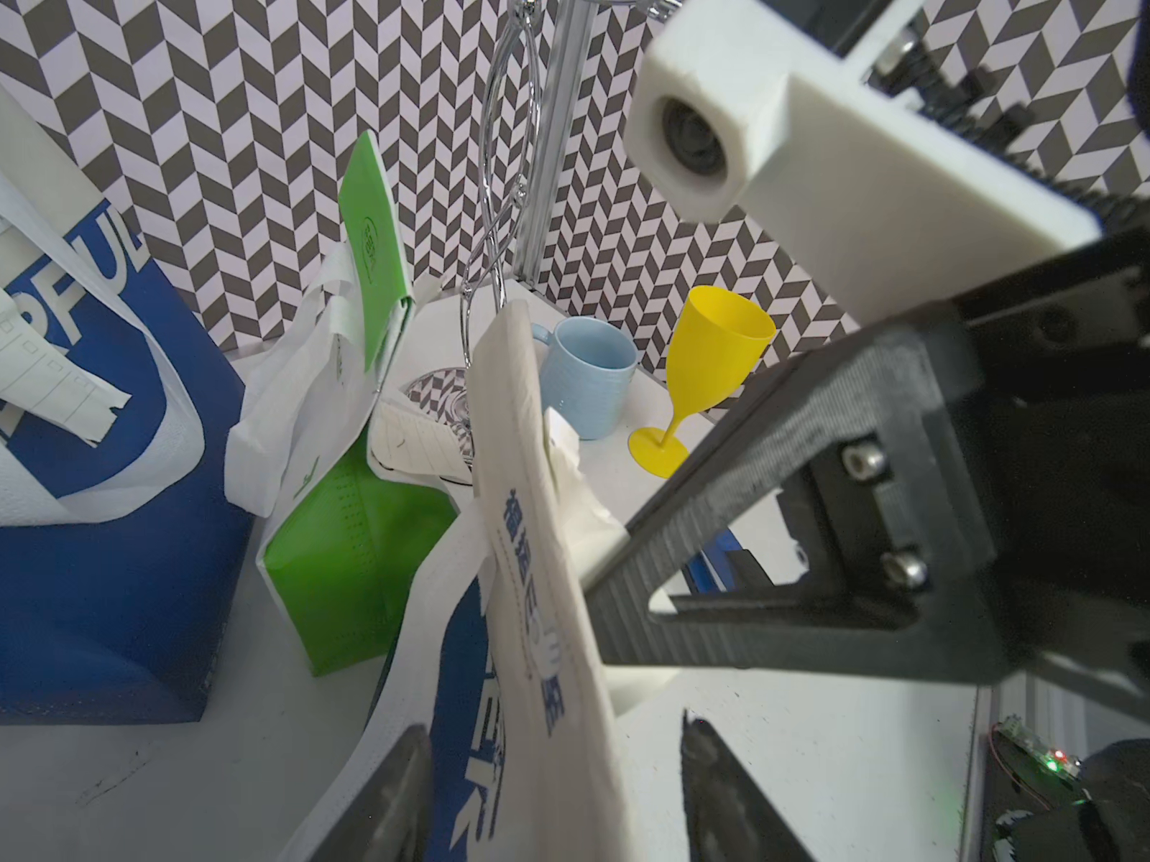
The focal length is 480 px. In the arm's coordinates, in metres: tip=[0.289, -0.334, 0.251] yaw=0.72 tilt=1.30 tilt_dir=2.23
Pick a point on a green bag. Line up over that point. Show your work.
Green bag: pixel (350, 546)
Spot straight below the gripper: (535, 736)
Offset right in the image ≈ -0.070 m
Offset up in the image ≈ 0.117 m
Image right, in the arm's axes = (cos(yaw), sin(yaw)) = (cos(0.72), sin(0.72)) = (0.752, 0.659)
Image up, in the arm's axes = (-sin(yaw), cos(yaw)) = (-0.659, 0.752)
Move = offset right * image right + offset up * image up = -0.070 * (0.752, 0.659) + 0.117 * (-0.659, 0.752) = (-0.130, 0.042) m
Target = tip + move = (0.289, -0.334) + (-0.130, 0.042) = (0.159, -0.292) m
Length of the move = sqrt((-0.130)^2 + 0.042^2) = 0.137 m
Lined up to begin with (within 0.02 m)? 0.137 >= 0.02, so no
